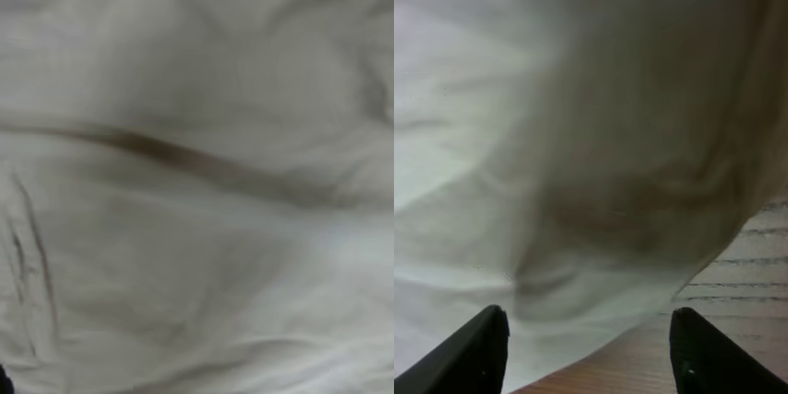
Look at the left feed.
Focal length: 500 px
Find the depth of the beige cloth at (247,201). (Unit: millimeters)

It's 280 mm away.

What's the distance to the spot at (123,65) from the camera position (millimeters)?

It's roughly 262 mm from the lens.

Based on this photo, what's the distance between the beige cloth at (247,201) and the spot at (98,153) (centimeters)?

roughly 8.6 cm

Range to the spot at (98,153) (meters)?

About 0.281 m.

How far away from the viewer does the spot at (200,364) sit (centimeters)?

It's about 31.9 cm away.

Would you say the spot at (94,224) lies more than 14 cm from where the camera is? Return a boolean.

true

